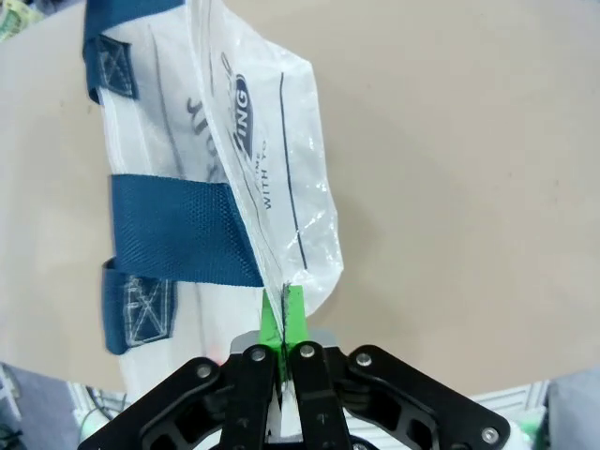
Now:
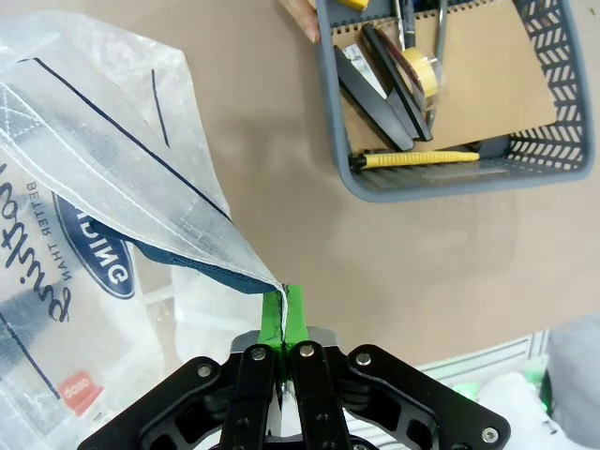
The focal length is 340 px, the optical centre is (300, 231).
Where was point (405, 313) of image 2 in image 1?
[404, 353]
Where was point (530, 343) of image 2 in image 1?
[527, 395]
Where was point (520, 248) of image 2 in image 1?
[519, 303]
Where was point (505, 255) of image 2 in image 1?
[504, 308]
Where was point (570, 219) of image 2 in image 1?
[571, 278]
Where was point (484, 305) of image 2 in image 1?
[479, 353]
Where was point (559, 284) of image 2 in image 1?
[555, 339]
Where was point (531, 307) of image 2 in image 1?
[525, 359]
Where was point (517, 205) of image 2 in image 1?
[519, 262]
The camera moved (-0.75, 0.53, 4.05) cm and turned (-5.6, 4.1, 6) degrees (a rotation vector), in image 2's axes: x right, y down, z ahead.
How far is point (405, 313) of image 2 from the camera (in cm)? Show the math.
Same point in image 1: (404, 353)
Lens distortion: too large to triangulate
Depth: about 37.1 cm
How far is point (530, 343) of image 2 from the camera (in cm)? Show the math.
Same point in image 1: (527, 395)
Lens distortion: too large to triangulate
Depth: about 55.4 cm
